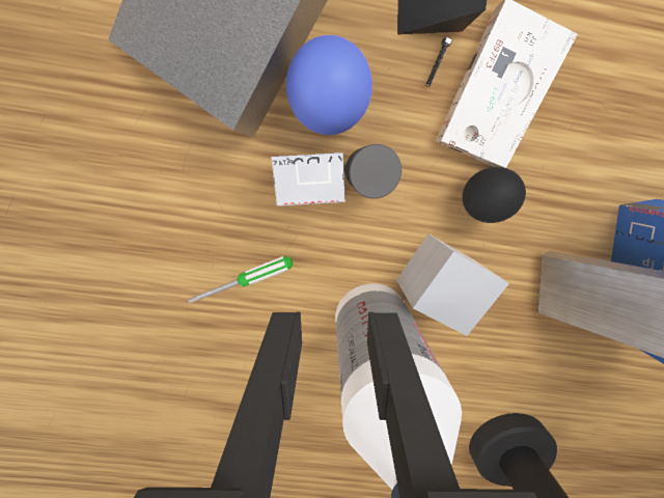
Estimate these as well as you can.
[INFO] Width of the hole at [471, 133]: 12 mm
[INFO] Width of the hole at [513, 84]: 29 mm
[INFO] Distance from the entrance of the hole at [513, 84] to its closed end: 4 mm
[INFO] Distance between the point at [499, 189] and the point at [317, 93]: 139 mm
